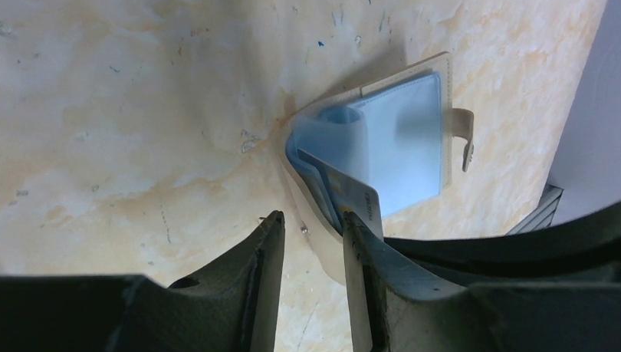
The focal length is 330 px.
sensor-to-credit card seen at column 357, row 202 distance (centimeters)	14.7
the point at column 458, row 31 behind the point at column 72, row 52 (depth) (centimeters)	11.8
the point at column 51, row 186 depth (centimeters)	12.4
